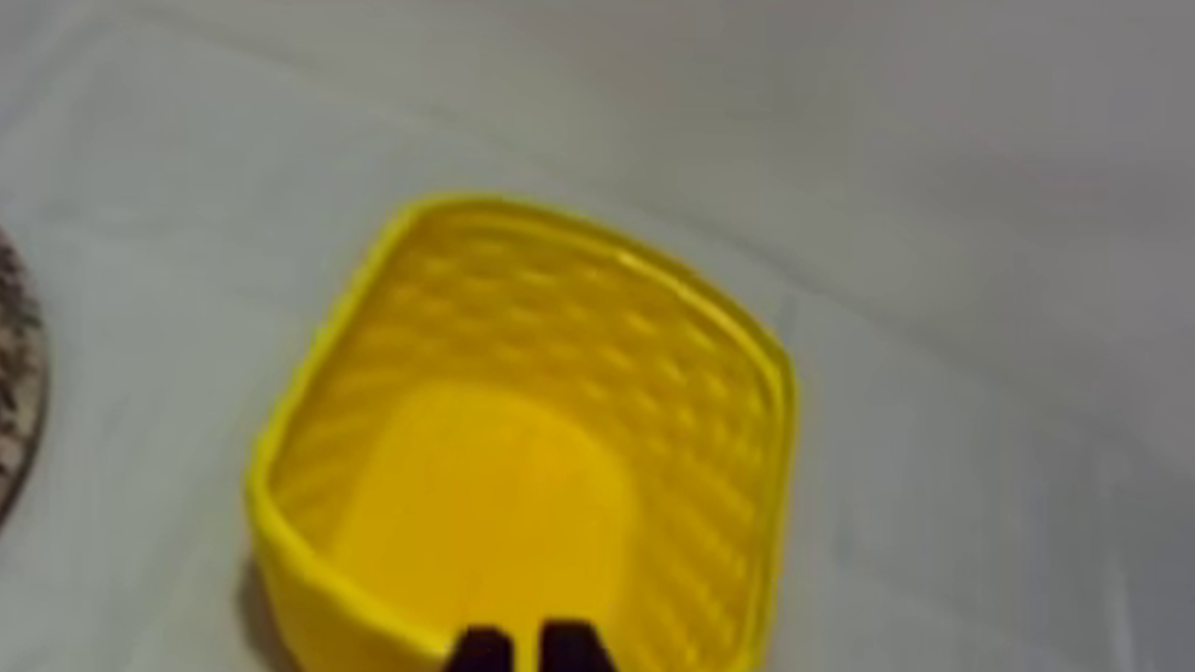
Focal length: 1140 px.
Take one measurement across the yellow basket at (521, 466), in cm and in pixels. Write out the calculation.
Real size ≈ 18.8 cm
Edges: (265, 429), (779, 544)
Apparent size = sqrt((779 - 265)^2 + (544 - 429)^2) = 527 px
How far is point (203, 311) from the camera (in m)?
0.513
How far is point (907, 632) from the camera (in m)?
0.535
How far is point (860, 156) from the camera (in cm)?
61.7
